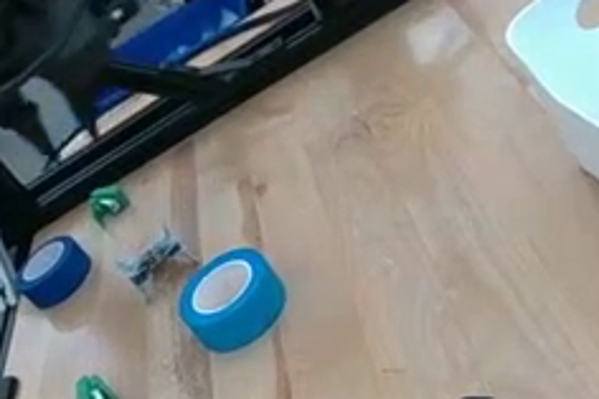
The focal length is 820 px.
How wide should I open the fingers to get around the blue tape roll seen at (232, 301)? A rough figure will do. 6 cm
I'd like the distance from the camera to the blue tape roll seen at (232, 301). A rough figure will do. 48 cm
